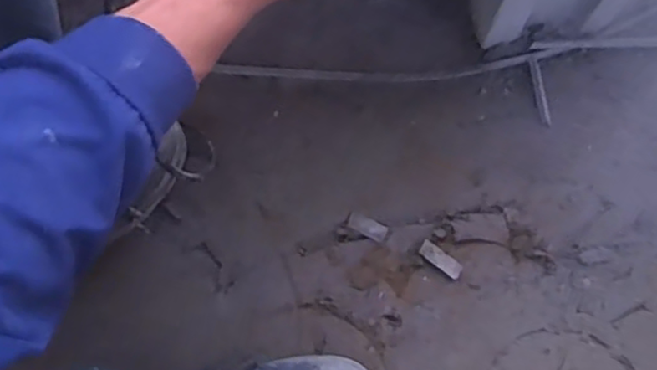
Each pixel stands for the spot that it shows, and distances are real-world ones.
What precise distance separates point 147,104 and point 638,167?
0.551 m

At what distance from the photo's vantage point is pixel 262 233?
674 millimetres

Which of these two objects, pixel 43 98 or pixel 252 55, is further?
pixel 252 55

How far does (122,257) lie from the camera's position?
2.152 ft

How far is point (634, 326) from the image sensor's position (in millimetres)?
659

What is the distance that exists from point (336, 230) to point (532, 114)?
242 millimetres

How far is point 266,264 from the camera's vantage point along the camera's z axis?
66.2 cm

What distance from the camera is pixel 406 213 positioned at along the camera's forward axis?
2.198 ft

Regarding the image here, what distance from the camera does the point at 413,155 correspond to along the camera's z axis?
691 millimetres

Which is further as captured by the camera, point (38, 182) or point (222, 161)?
point (222, 161)

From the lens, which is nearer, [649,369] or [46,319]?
[46,319]

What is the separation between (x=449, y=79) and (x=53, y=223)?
0.506 meters

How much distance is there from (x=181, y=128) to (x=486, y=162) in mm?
315

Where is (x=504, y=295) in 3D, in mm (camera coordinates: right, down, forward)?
(174, 109, 660)

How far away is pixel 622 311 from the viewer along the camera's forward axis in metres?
0.663

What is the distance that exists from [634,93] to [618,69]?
3.0 cm

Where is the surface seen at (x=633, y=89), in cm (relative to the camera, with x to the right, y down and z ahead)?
(32.7, -10.3, 71.5)

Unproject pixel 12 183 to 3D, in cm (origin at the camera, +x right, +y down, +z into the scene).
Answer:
(-13.4, -0.1, 28.3)

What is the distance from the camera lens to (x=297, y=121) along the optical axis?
0.709 meters

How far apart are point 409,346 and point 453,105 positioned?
25.4 cm

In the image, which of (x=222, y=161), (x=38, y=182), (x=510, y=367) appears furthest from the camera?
(x=222, y=161)

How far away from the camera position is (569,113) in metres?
0.702

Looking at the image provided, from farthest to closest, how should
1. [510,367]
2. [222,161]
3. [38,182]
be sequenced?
[222,161] > [510,367] > [38,182]
